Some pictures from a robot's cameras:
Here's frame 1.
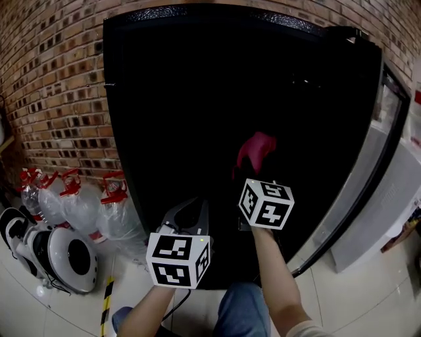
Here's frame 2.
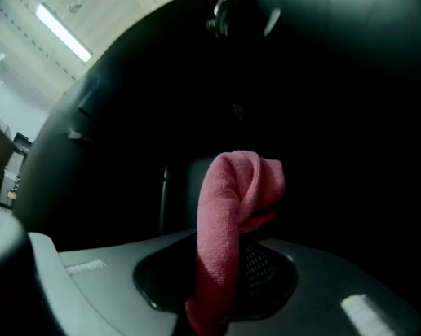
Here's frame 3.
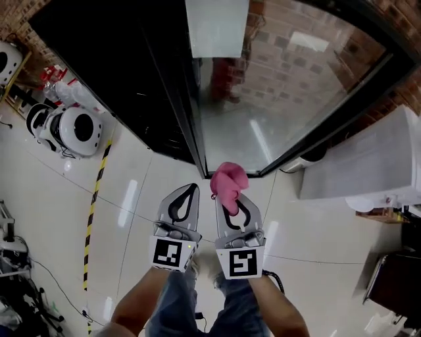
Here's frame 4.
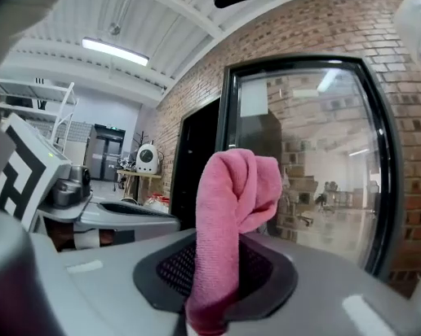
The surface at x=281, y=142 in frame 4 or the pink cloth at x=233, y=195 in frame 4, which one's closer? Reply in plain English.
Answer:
That's the pink cloth at x=233, y=195 in frame 4.
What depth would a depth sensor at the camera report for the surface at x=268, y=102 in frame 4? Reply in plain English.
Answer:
Approximately 253 mm.
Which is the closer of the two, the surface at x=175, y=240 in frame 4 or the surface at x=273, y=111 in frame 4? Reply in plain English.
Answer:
The surface at x=175, y=240 in frame 4.
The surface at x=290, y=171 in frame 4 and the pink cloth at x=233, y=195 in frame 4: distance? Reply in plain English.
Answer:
About 185 mm.
